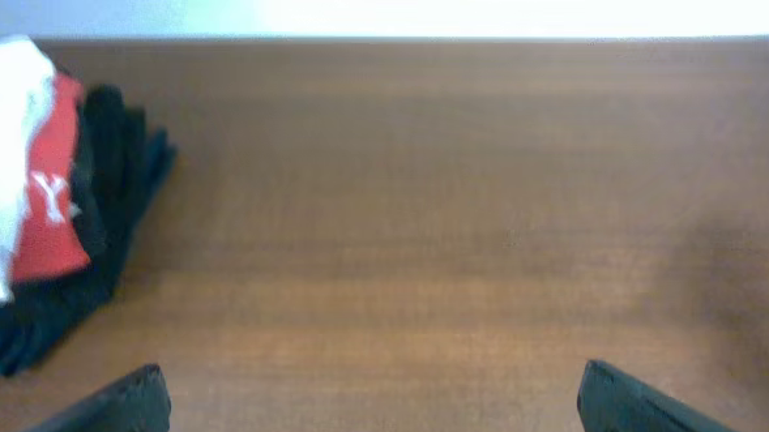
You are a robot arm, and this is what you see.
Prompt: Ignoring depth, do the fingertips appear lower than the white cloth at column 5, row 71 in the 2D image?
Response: yes

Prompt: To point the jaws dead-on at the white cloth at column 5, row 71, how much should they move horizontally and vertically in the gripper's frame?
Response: left by 285 mm, up by 44 mm

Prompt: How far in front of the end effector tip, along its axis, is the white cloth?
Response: 272 mm

